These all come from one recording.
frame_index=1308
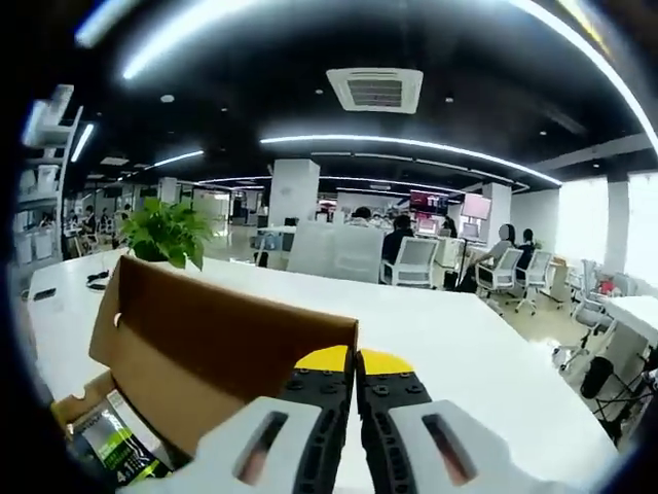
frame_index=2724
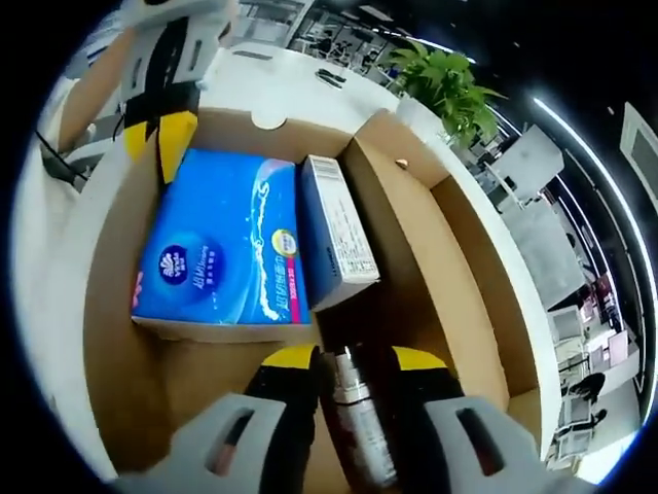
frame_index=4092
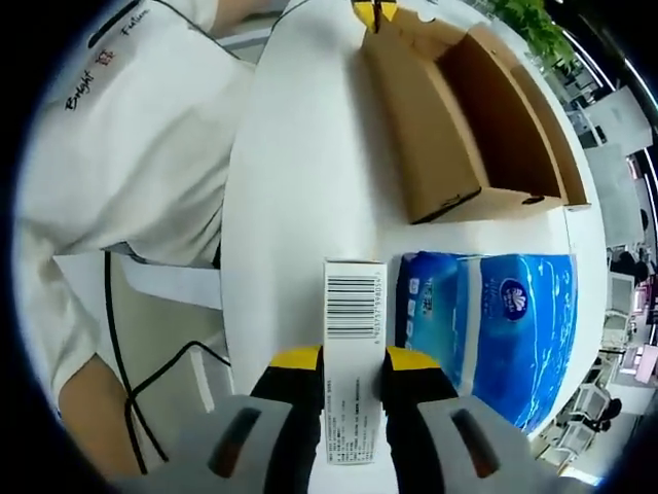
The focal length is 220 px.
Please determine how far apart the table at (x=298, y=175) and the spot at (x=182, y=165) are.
distance from the table at (x=298, y=175) to the spot at (x=182, y=165) is roughly 0.13 metres

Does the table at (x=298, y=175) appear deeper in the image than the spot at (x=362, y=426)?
yes

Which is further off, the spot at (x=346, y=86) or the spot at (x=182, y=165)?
Comparing how far the spot at (x=346, y=86) and the spot at (x=182, y=165) are from the camera, the farther is the spot at (x=346, y=86).

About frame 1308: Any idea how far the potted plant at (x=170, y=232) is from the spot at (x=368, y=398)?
Between the potted plant at (x=170, y=232) and the spot at (x=368, y=398), the distance is 0.68 metres.

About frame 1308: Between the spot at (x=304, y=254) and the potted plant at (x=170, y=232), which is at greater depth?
Looking at the spot at (x=304, y=254) and the potted plant at (x=170, y=232), the one further back is the spot at (x=304, y=254).

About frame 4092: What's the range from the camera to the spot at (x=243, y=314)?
The spot at (x=243, y=314) is at a depth of 0.16 metres.

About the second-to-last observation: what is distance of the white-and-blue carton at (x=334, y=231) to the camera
The depth at the white-and-blue carton at (x=334, y=231) is 0.14 metres.

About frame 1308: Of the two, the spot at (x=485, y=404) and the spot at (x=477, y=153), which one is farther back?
Of the spot at (x=485, y=404) and the spot at (x=477, y=153), the more remote from the camera is the spot at (x=477, y=153).

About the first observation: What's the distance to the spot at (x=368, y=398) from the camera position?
From where the picture was taken, the spot at (x=368, y=398) is about 0.07 metres away.

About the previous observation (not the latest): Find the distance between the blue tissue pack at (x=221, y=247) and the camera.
The z-distance from the camera to the blue tissue pack at (x=221, y=247) is 0.10 metres.

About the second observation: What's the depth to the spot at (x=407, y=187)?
The camera sees the spot at (x=407, y=187) at a depth of 0.19 metres.

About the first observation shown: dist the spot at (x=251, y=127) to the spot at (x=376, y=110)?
Between the spot at (x=251, y=127) and the spot at (x=376, y=110), the distance is 2.16 metres.

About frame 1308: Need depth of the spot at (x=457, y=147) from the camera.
The range from the camera to the spot at (x=457, y=147) is 3.34 metres.

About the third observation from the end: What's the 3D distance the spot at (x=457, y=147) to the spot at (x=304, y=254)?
The distance separating the spot at (x=457, y=147) and the spot at (x=304, y=254) is roughly 3.78 metres.

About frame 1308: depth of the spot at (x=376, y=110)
The range from the camera to the spot at (x=376, y=110) is 2.34 metres.

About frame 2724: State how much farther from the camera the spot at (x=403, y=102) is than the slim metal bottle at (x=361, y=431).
Along the optical axis, the spot at (x=403, y=102) is offset behind the slim metal bottle at (x=361, y=431) by 0.41 metres.

